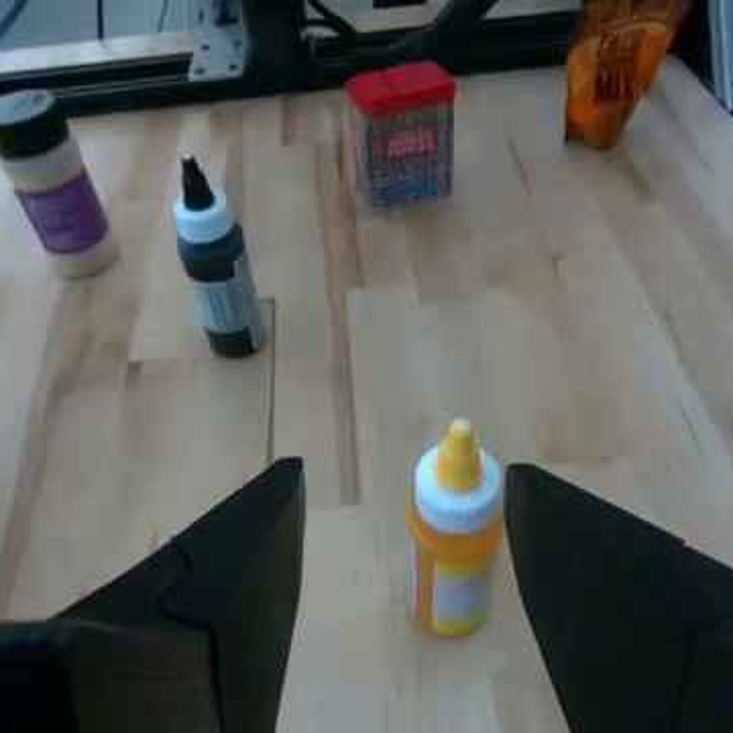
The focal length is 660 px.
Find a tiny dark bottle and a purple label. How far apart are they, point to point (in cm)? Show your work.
Tiny dark bottle: pixel (210, 241), depth ≈ 32.6 cm
Purple label: pixel (66, 214), depth ≈ 41.3 cm
Gap across the image ≈ 11.4 cm
Depth gap = 41.3 - 32.6 = 8.7 cm
Total distance = √(gap across the image² + depth gap²) = √(11.4² + 8.7²) = 14.3 cm
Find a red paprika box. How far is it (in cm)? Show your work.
Position in the image: (402, 98)
Opposite edges: (399, 65), (409, 203)
Size in the image = √((409 - 399)² + (203 - 65)²) = 138 px
Physical size ≈ 9.0 cm
Depth = focal length · physical size / size in the image = 660 · 9.0 / 138 = 43.0 cm
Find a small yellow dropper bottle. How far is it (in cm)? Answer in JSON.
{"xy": [455, 499], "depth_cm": 20.5}
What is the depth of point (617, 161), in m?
0.49
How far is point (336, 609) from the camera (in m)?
0.28
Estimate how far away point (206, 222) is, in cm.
32.0
